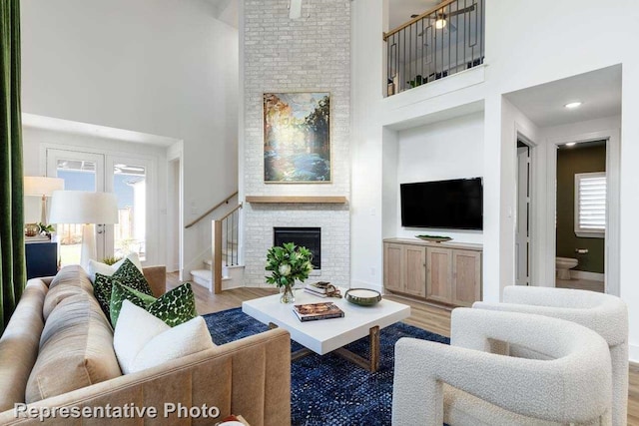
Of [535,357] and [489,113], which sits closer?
[535,357]

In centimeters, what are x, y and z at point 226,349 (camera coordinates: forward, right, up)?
(106, -33, -48)

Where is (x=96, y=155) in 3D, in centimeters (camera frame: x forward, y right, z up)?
(505, -374, 97)

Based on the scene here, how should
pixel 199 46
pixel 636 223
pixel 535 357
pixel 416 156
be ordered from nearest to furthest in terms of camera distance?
pixel 535 357 → pixel 636 223 → pixel 416 156 → pixel 199 46

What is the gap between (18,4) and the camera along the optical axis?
1611mm

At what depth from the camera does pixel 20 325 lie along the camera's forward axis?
1.17 meters

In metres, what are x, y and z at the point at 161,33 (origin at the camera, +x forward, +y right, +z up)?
(5.01, -2.62, 2.98)

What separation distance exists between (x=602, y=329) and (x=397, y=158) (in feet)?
12.2

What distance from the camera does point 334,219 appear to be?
4875 millimetres

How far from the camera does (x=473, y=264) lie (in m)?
3.49

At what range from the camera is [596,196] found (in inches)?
216

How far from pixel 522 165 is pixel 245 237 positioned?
4382 millimetres

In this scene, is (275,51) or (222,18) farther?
(222,18)

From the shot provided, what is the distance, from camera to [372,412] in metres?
1.80

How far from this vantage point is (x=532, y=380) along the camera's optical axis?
2.94ft

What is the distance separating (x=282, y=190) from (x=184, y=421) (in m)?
4.12

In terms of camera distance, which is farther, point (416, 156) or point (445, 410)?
point (416, 156)

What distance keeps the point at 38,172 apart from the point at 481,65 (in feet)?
20.2

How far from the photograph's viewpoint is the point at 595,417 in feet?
2.85

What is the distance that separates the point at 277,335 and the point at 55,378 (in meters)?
0.67

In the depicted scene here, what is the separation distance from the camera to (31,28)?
3867 millimetres

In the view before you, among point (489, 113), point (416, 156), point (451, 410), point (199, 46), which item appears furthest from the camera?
point (199, 46)

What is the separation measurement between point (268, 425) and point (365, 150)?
4.10 m
